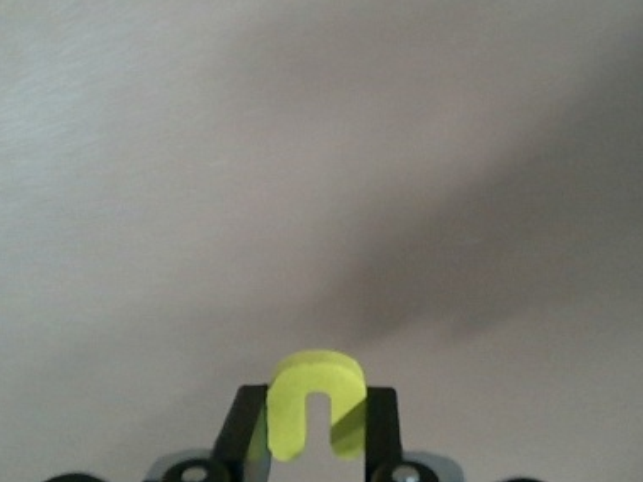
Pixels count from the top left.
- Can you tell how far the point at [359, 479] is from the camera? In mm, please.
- About 228 mm.
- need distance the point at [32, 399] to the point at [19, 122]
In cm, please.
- Just about 8.9 cm.
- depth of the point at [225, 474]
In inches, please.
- 4.9 in.
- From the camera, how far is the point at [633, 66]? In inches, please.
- 7.4 in from the camera.
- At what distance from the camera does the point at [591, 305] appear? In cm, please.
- It's roughly 21.0 cm from the lens.
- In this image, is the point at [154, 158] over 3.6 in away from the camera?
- yes
